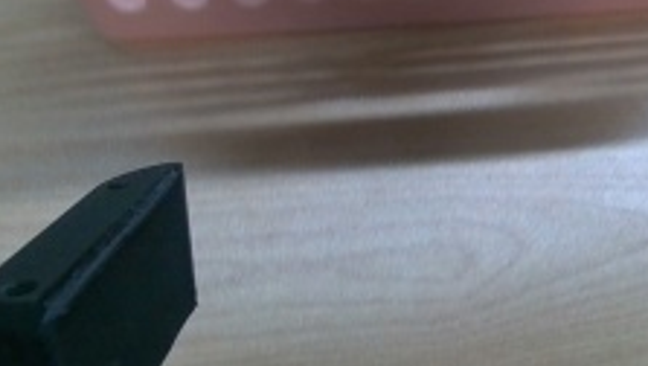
From where the picture was taken, the spot at pixel 27,39 is about 18.3 centimeters away.
Between the spot at pixel 268,123 and the spot at pixel 504,213, the distance is 6.6 centimeters.
Judging by eye, the spot at pixel 53,254 is 7.4 centimeters from the camera.
The range from the camera to the spot at pixel 268,123 is 17.0 centimeters.
In this image, the depth of the spot at pixel 300,315 is roughly 15.2 centimeters.
Looking through the camera, the spot at pixel 504,213 is about 15.8 centimeters away.
Seen from the camera, the spot at pixel 611,210 lies at a depth of 15.7 centimeters.
The 3D distance between the spot at pixel 611,210 and the spot at pixel 27,39 comes to 16.5 centimeters.
